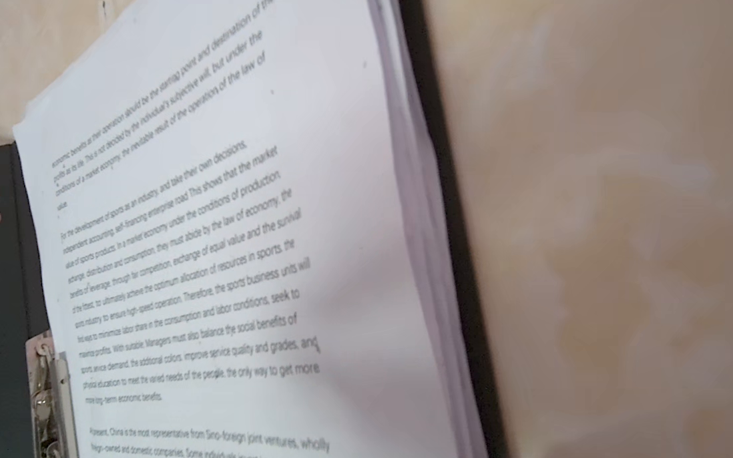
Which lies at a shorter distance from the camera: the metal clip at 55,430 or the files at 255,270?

files

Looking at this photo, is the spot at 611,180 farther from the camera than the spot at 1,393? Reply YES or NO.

NO

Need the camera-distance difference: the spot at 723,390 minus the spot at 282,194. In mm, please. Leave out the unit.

-52

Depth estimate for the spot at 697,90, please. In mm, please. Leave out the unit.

83

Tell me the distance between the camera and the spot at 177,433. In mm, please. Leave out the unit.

155

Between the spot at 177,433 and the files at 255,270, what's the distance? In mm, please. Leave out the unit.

70

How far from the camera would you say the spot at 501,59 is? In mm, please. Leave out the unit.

101

